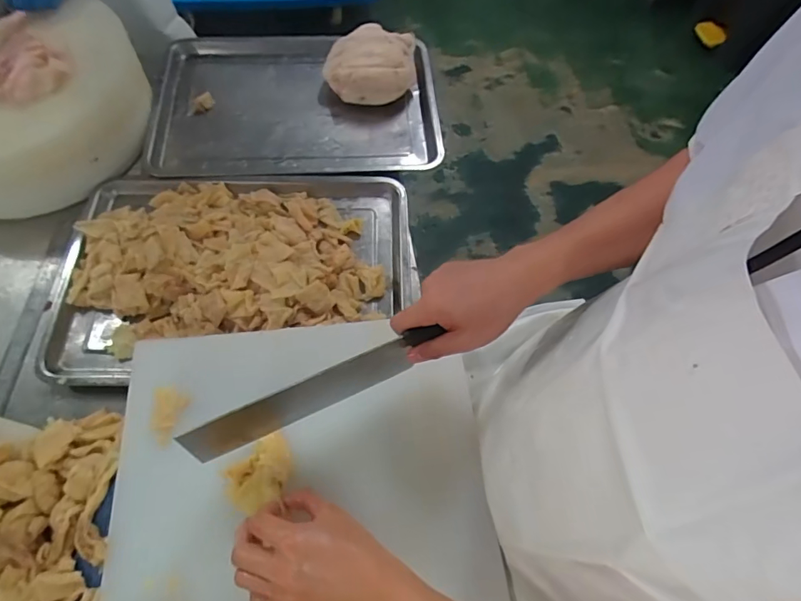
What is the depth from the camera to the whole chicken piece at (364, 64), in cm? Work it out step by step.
Opposite edges: (322, 69), (416, 69)
Real size parallel to the image plane ≈ 17.2 cm
Size in the image = 416 − 322 = 94 px
Focal length ≈ 460 px
Distance = focal length × real size ÷ size in the image = 460 × 17.2 ÷ 94 = 84.2 cm
